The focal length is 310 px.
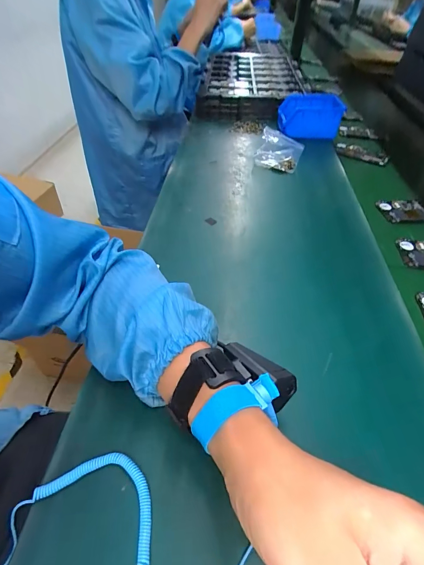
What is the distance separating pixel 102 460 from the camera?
10.20 inches

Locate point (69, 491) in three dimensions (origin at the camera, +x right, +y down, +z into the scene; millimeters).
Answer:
(-113, 166, 246)

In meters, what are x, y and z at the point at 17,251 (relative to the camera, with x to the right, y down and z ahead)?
(-0.149, -0.024, 0.238)

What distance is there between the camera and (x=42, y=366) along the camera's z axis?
1056mm

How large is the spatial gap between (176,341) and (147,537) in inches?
5.56

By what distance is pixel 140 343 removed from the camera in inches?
9.75

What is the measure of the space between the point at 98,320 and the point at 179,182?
368 mm

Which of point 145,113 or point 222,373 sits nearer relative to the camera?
point 222,373

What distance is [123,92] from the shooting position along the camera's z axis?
78.9 cm

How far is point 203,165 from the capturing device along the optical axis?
64.8 centimetres

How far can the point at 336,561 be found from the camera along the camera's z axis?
0.455 feet

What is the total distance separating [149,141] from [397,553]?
1033 mm

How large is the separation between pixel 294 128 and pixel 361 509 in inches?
30.37

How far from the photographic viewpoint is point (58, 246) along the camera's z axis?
0.28m

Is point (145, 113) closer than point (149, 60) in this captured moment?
No

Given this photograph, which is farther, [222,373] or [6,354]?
[6,354]

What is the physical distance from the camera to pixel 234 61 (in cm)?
104.5

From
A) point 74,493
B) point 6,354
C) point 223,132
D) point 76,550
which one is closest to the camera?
point 76,550

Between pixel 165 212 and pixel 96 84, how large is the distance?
1.787ft

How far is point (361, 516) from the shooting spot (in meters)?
0.14

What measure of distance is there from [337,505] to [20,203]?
0.29 m

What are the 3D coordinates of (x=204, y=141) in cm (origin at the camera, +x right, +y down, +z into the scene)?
(-1.8, -33.5, 74.0)

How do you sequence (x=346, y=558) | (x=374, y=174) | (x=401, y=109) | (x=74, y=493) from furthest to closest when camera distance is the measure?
(x=401, y=109)
(x=374, y=174)
(x=74, y=493)
(x=346, y=558)
